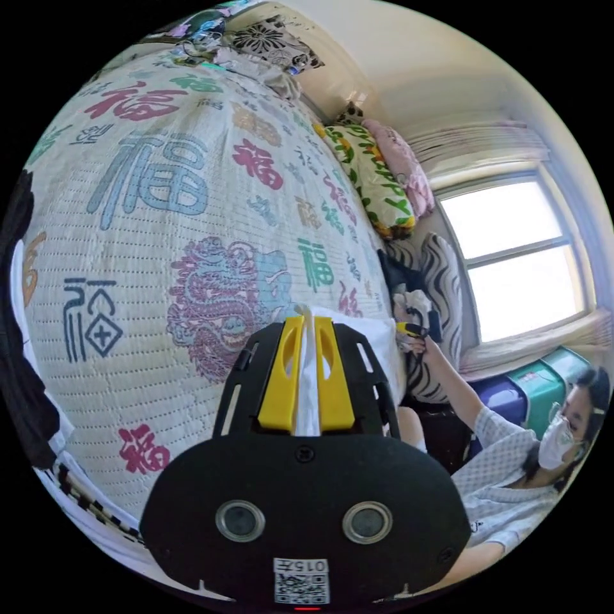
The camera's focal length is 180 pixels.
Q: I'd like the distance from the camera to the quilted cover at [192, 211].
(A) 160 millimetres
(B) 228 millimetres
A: (A) 160 millimetres
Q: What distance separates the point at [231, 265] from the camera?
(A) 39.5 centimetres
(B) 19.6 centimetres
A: (B) 19.6 centimetres
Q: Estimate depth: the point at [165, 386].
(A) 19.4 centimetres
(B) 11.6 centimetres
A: (B) 11.6 centimetres
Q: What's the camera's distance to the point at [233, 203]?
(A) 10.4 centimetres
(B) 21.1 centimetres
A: (B) 21.1 centimetres
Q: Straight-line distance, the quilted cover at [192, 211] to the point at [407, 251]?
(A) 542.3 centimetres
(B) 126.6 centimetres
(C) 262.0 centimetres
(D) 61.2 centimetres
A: (B) 126.6 centimetres
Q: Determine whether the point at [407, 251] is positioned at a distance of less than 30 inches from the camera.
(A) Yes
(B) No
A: (B) No
